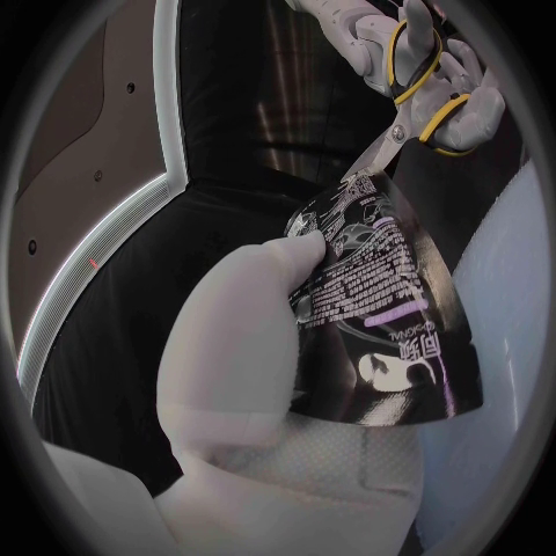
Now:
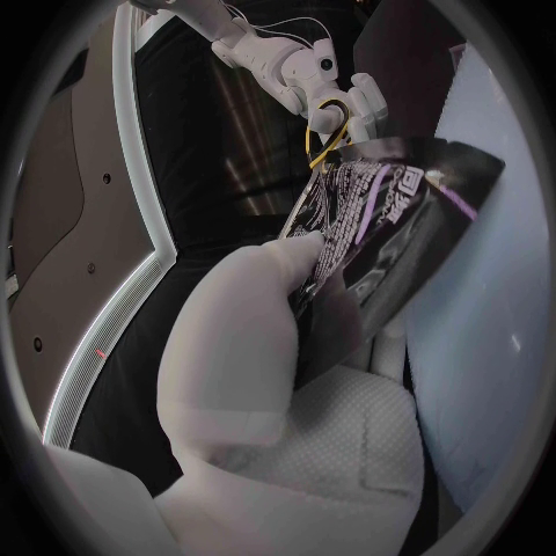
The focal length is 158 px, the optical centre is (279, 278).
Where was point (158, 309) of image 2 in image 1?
[157, 232]
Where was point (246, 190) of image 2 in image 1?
[271, 141]
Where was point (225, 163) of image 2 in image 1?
[257, 106]
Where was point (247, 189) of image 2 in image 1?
[273, 140]
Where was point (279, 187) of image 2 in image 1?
[307, 150]
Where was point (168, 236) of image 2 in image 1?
[182, 162]
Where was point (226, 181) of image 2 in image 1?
[254, 124]
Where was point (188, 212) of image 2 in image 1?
[207, 143]
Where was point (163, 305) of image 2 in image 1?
[164, 229]
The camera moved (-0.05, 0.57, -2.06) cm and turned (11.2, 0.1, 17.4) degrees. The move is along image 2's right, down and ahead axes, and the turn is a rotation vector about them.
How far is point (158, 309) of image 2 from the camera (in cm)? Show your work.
Same point in image 1: (157, 232)
Lens distortion: too large to triangulate
Depth by eye ~ 93.4 cm
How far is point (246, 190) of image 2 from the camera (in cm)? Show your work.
Same point in image 1: (271, 141)
Lens distortion: too large to triangulate
Depth by eye ~ 102.3 cm
